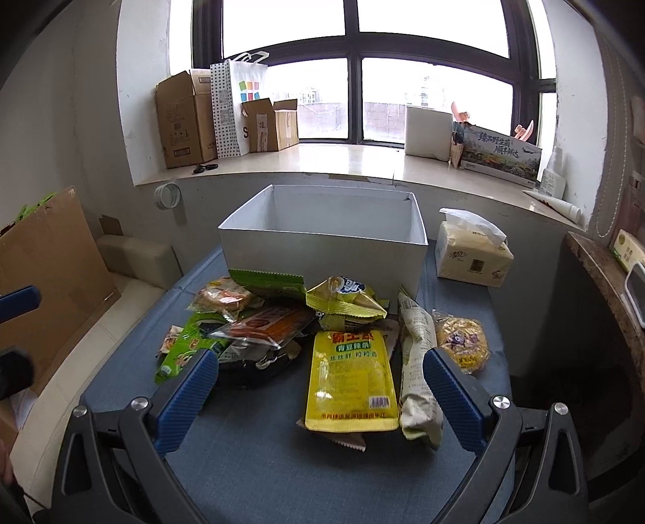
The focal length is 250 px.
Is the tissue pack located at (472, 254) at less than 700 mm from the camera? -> yes
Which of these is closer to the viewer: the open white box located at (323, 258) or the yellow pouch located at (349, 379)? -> the yellow pouch
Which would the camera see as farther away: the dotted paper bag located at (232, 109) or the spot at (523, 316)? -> the dotted paper bag located at (232, 109)
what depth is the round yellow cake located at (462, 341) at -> roughly 278 mm
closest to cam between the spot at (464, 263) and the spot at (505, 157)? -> the spot at (464, 263)
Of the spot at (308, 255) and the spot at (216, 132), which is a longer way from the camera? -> the spot at (216, 132)
